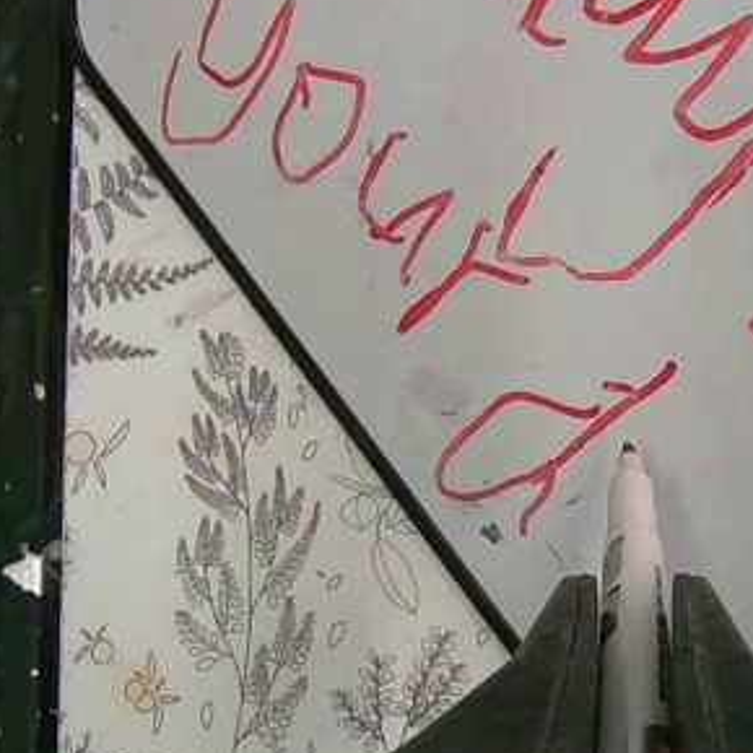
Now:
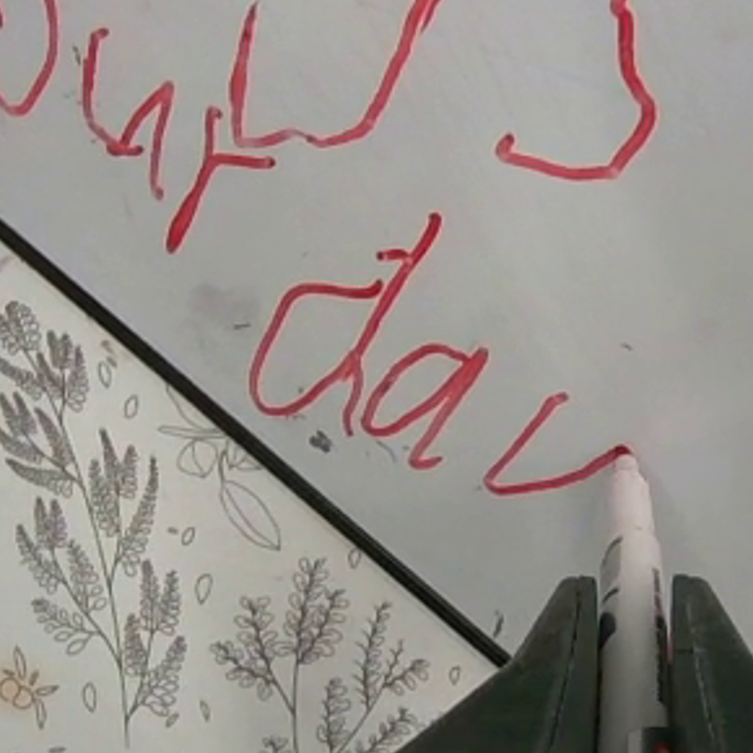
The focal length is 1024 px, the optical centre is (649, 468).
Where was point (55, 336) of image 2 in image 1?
[257, 371]
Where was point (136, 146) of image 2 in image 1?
[398, 236]
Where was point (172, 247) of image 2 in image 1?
[403, 329]
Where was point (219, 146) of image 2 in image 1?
[480, 255]
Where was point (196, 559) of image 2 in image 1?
[335, 605]
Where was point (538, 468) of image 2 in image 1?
hidden
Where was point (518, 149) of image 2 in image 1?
out of view
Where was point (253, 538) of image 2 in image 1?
[393, 598]
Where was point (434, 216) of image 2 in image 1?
[671, 364]
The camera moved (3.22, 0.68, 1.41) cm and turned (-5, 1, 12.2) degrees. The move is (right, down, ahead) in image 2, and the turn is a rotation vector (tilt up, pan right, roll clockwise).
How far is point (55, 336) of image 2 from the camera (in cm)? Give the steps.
Same point in image 1: (257, 371)
Lens distortion: small
Corrected for the turn = (257, 371) rotated by (5, -1, -12.2) degrees = (212, 368)
Disparity in x = 212 − 55 = 157 px
Pixels from centre = 212 − 649 = -437 px
Depth = (focal length × move right − pixels from centre × move ahead) / disparity = (1024 × 3.22 − (-437) × 1.41) / 157 = (3297.28 − (-616.17)) / 157 = 3913.45 / 157 = 24.9 cm
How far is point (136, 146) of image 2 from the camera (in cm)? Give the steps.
Same point in image 1: (398, 236)
Lens distortion: small
Corrected for the turn = (398, 236) rotated by (5, -1, -12.2) degrees = (319, 202)
Disparity in x = 319 − 136 = 183 px
Pixels from centre = 319 − 649 = -330 px
Depth = (focal length × move right − pixels from centre × move ahead) / disparity = (1024 × 3.22 − (-330) × 1.41) / 183 = (3297.28 − (-465.3)) / 183 = 3762.58 / 183 = 20.6 cm
